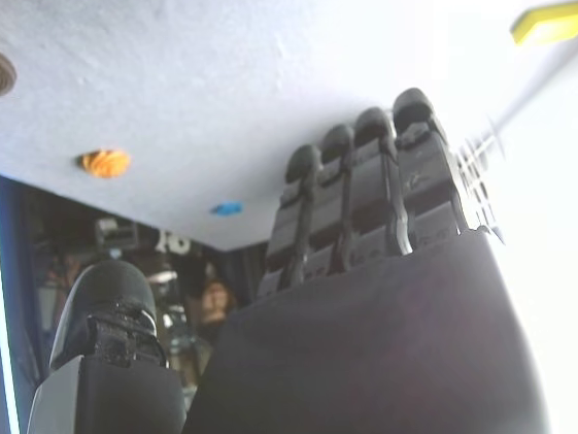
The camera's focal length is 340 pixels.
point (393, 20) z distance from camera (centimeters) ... 26.2
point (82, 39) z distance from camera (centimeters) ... 21.3
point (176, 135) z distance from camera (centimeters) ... 35.0
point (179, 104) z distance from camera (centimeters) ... 30.2
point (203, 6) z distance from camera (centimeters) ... 21.2
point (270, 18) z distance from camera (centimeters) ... 23.4
